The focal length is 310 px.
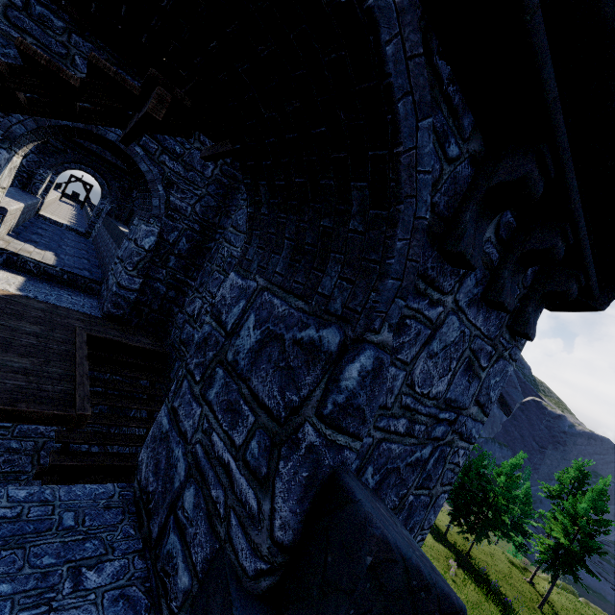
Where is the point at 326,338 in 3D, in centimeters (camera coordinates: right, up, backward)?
(13, -22, -218)

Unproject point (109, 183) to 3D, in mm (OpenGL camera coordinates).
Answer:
(-10880, 6823, -16859)

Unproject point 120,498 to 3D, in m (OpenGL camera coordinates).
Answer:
(-2.03, -2.08, -3.35)

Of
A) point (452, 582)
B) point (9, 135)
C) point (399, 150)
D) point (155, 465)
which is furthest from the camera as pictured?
point (452, 582)

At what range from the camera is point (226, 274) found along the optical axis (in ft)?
24.5

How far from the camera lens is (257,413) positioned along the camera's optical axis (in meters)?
2.43

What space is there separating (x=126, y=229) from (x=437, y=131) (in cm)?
1407

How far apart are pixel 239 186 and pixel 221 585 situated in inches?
343

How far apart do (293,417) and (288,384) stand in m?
0.24

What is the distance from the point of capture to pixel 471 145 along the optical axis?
215cm

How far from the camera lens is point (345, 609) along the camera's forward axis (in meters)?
1.59

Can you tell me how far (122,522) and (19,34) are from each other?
8821 mm

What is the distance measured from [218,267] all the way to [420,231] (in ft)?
21.9

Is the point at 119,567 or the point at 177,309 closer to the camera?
the point at 119,567

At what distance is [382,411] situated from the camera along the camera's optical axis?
253cm

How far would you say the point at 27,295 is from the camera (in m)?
7.25

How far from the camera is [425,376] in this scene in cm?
276

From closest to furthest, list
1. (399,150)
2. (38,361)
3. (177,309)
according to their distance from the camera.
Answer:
1. (399,150)
2. (38,361)
3. (177,309)

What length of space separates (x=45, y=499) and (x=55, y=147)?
18685 millimetres

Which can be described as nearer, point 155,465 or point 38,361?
point 155,465

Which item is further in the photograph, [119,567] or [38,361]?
[38,361]

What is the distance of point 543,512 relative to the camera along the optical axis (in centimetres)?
3186

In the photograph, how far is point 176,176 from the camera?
323 inches
